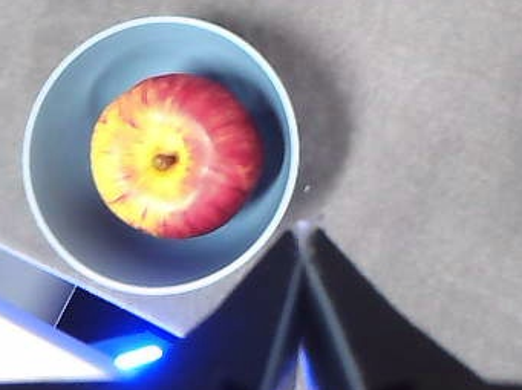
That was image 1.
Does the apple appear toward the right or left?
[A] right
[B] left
B
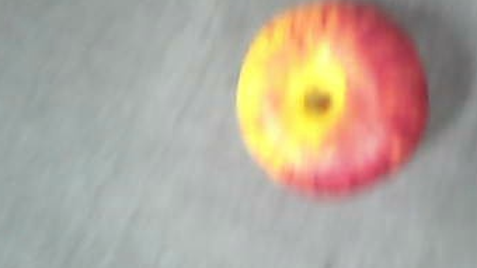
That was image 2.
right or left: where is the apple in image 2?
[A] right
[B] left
A
